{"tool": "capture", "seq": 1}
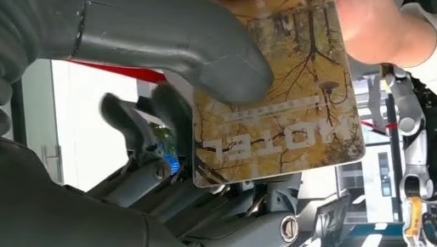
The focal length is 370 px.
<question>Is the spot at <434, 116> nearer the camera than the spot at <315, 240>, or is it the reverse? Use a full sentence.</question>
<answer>Measured from the camera, the closer of the spot at <434, 116> and the spot at <315, 240> is the spot at <434, 116>.</answer>
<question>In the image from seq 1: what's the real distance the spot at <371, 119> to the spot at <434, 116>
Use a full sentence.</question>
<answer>The vector from the spot at <371, 119> to the spot at <434, 116> has a length of 3.42 metres.</answer>
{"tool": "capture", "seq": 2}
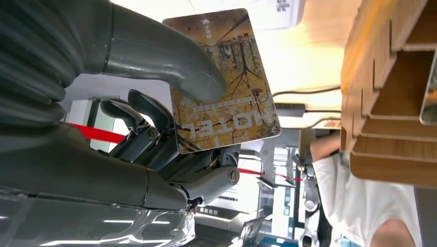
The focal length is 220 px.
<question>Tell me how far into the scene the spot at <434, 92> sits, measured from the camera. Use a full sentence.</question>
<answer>The camera's distance to the spot at <434, 92> comes out to 0.14 metres.</answer>
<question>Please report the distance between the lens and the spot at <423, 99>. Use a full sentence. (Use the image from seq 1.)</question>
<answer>The spot at <423, 99> sits 1.56 metres from the camera.</answer>
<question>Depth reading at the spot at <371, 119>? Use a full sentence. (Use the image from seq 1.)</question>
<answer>The distance between the lens and the spot at <371, 119> is 4.77 metres.</answer>
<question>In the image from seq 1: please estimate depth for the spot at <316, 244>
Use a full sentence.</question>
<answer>Looking through the camera, the spot at <316, 244> is about 4.38 metres away.</answer>
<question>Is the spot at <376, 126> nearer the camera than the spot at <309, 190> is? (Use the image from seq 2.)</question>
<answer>yes</answer>
